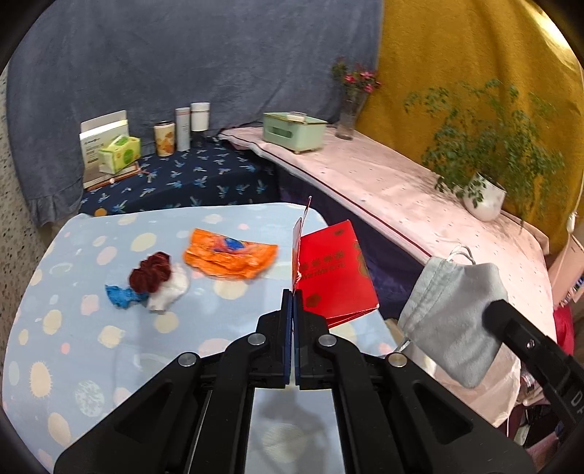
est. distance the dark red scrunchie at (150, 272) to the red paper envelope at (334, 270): 24.3 centimetres
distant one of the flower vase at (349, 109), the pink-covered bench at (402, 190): the flower vase
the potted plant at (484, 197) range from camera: 52.6 centimetres
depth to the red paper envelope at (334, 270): 14.3 centimetres
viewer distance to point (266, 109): 97.3 centimetres
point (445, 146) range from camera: 56.8 centimetres
